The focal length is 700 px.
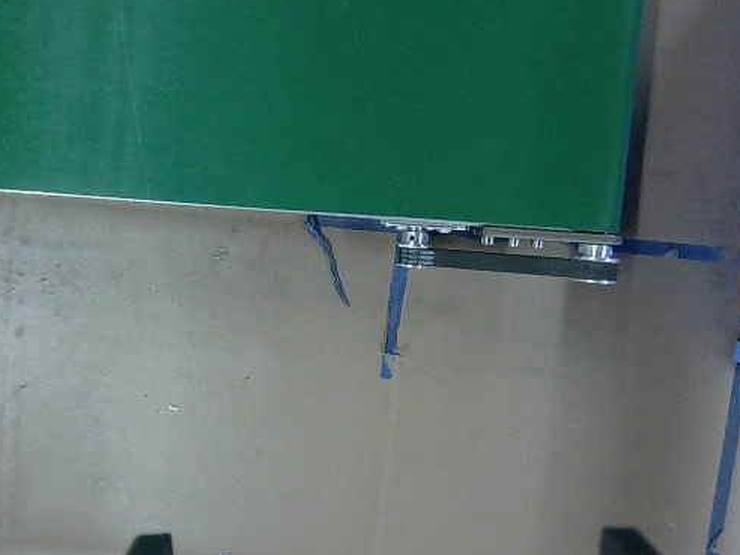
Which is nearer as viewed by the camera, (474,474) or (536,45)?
(536,45)

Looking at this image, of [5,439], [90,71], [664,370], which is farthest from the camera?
[664,370]

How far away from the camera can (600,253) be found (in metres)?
0.395

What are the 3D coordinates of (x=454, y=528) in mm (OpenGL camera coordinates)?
(58, -171, -476)

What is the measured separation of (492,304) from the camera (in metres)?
0.467

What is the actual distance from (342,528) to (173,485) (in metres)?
0.117

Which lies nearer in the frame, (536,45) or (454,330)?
(536,45)

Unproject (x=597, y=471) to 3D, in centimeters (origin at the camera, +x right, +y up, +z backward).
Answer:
(15.4, -13.2, -48.1)

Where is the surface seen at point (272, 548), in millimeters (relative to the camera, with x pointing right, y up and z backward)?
(-66, -184, -468)

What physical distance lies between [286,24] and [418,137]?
93 mm

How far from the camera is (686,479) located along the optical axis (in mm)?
486

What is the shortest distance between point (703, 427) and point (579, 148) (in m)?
0.225

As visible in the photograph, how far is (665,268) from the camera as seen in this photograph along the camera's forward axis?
47.4cm

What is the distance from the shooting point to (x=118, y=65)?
0.370m

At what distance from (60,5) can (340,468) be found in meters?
0.325

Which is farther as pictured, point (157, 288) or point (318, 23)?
point (157, 288)

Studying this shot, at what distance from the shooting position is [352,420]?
0.466 m

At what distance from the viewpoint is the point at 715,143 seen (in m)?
0.470

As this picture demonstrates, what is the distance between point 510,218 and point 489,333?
0.105 m

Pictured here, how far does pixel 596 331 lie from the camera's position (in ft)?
1.554

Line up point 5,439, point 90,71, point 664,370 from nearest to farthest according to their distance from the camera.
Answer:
point 90,71, point 5,439, point 664,370

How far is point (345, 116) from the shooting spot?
1.249ft

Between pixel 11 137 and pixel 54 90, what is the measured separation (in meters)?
0.034
